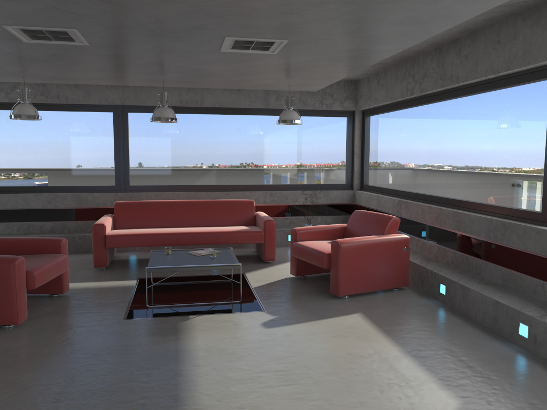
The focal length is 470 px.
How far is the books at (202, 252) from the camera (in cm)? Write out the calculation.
Opposite edges: (188, 253), (219, 251)
Actual size ≈ 37.3 cm
Size in the image = √((219 − 188)² + (253 − 251)²) = 31 px
Depth = focal length × actual size / size in the image = 470 × 37.3 / 31 = 565.5 cm
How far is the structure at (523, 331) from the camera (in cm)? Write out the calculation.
Opposite edges: (520, 322), (527, 338)
Actual size ≈ 15.1 cm
Size in the image = √((527 − 520)² + (338 − 322)²) = 17 px
Depth = focal length × actual size / size in the image = 470 × 15.1 / 17 = 417.5 cm
